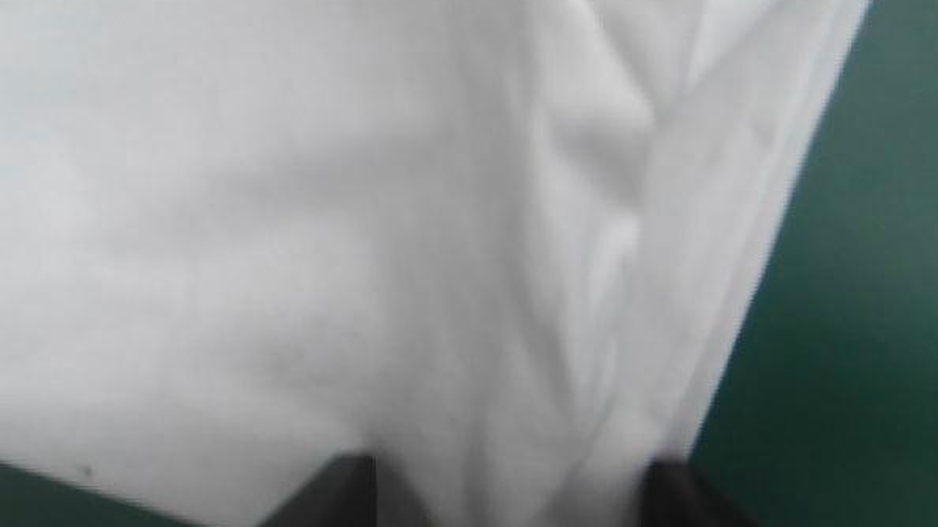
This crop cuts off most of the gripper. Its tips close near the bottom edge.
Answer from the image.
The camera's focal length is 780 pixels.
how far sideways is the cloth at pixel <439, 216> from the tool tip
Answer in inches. 0.4 inches to the left
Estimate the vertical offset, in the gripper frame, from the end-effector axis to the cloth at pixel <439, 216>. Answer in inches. 1.8 inches up
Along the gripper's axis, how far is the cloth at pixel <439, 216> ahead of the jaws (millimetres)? 7 millimetres
